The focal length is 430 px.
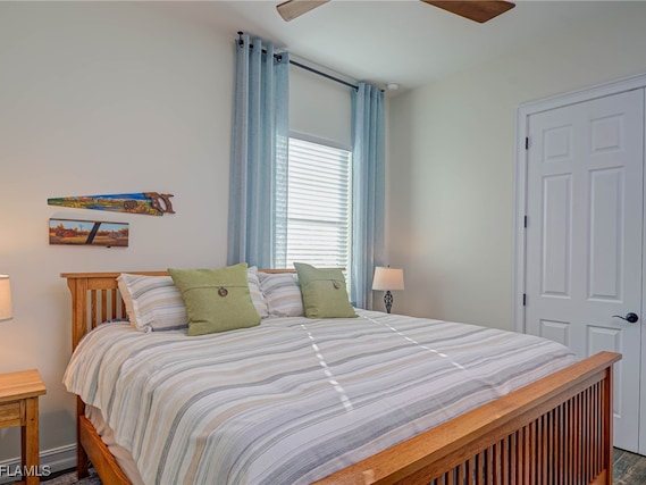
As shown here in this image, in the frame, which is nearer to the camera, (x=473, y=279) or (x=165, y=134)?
(x=165, y=134)

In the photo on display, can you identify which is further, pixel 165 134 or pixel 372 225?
pixel 372 225

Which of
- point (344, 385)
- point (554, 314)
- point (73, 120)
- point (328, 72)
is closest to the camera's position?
point (344, 385)

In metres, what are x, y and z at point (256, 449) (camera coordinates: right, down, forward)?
(-0.16, 0.49, 1.01)

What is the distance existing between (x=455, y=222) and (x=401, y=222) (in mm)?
618

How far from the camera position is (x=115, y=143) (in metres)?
2.73

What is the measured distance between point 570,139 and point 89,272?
3313mm

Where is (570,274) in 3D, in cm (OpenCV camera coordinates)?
(176, 23, 299)

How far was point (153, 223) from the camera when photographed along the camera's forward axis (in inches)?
113

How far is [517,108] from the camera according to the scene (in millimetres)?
3294

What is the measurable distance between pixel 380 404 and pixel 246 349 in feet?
2.64

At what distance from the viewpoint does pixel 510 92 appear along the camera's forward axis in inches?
132

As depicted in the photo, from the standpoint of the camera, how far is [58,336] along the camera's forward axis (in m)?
2.54

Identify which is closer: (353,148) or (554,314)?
(554,314)

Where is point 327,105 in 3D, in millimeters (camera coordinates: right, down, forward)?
(43, -1234, 3850)

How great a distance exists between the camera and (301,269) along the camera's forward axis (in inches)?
118

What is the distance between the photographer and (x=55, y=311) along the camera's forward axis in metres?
2.53

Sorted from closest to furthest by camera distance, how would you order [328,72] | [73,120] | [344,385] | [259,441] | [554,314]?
[259,441], [344,385], [73,120], [554,314], [328,72]

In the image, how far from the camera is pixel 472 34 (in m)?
3.10

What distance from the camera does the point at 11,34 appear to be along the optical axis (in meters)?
2.40

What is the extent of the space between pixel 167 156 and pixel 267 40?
1205mm

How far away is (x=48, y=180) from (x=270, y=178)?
1435mm

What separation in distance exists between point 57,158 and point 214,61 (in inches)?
50.3
